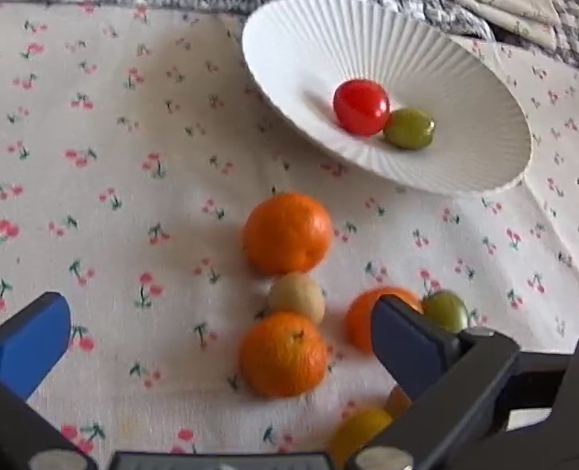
### How far is pixel <476, 44> to pixel <56, 126> in millimetres? Return JSON.
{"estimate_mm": 387}

### Locate a pale small fruit and estimate the distance from the camera (millimetres). Return JSON.
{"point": [297, 297], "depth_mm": 252}

### Locate a green tomato with one point. Return JSON.
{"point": [408, 127]}

### I'm trying to tell which is farther from the camera, pixel <538, 332> or the red tomato. Return JSON.
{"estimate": "red tomato"}

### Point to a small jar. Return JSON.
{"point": null}

